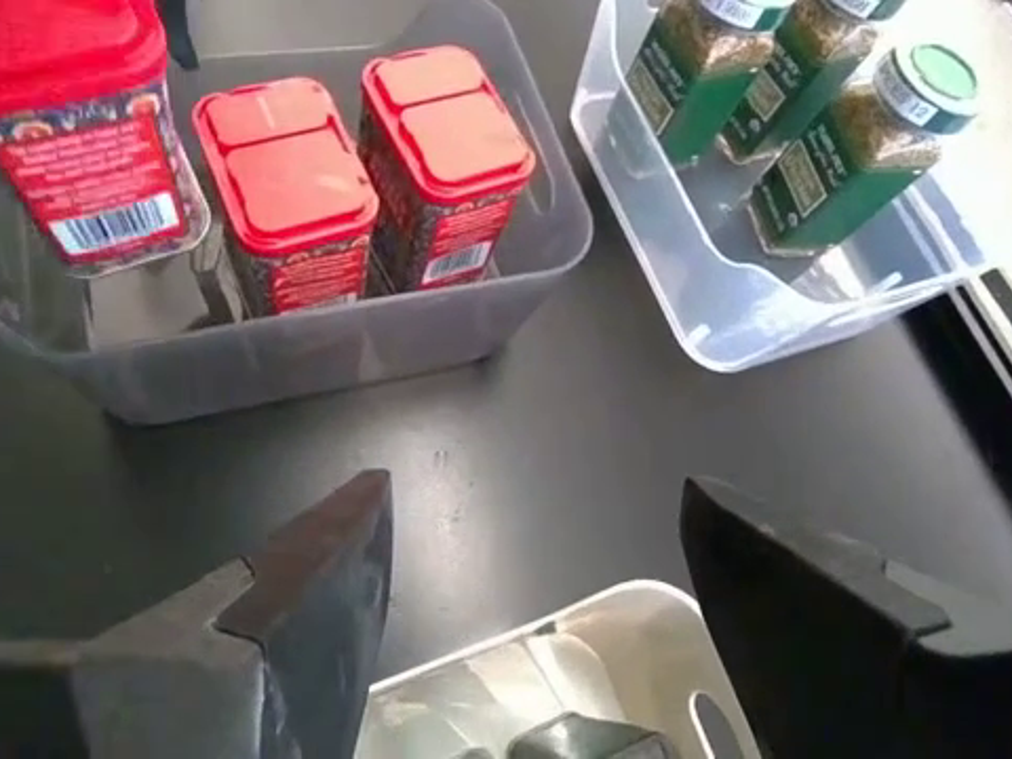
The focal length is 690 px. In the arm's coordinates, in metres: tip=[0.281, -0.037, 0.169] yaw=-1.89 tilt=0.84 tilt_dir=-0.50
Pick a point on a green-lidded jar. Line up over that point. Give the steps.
Green-lidded jar: at (865, 148)
Spot straight below the gripper: (417, 633)
Error right in the picture ~ 0.183 m
Error up in the picture ~ 0.197 m
Picture right, in the arm's axes = (cos(yaw), sin(yaw)) = (cos(-1.89), sin(-1.89)) = (-0.314, -0.949)
Picture up, in the arm's axes = (-sin(yaw), cos(yaw)) = (0.949, -0.314)
Move = error right * picture right + error up * picture up = 0.183 * (-0.314, -0.949) + 0.197 * (0.949, -0.314) = (0.129, -0.236) m
New position = tip + move = (0.281, -0.037) + (0.129, -0.236) = (0.410, -0.273) m
Distance to move = sqrt(0.129**2 + (-0.236)**2) = 0.269 m
Already lined up (within 0.02 m)? 0.269 >= 0.02, so no
